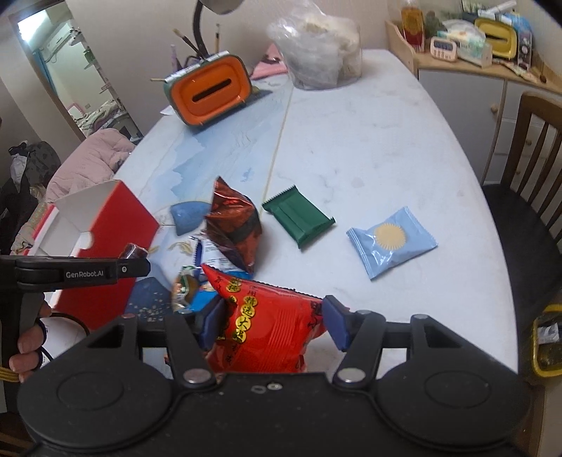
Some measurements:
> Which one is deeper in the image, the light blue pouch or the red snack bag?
the light blue pouch
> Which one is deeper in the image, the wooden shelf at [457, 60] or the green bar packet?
the wooden shelf
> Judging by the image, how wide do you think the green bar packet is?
48 millimetres
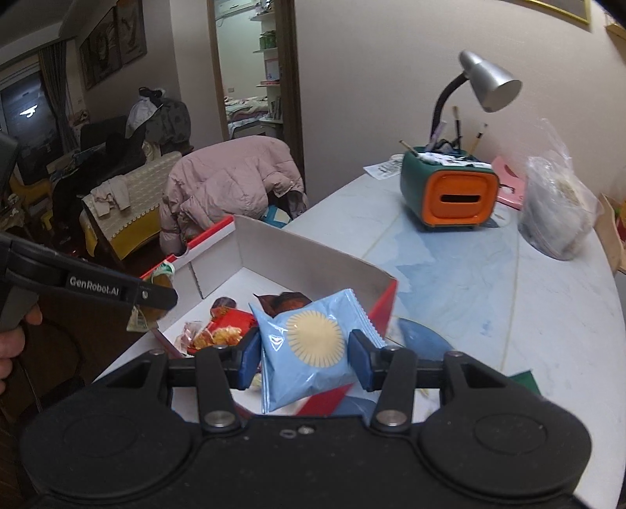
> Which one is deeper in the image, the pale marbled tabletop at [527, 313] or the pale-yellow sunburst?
the pale marbled tabletop
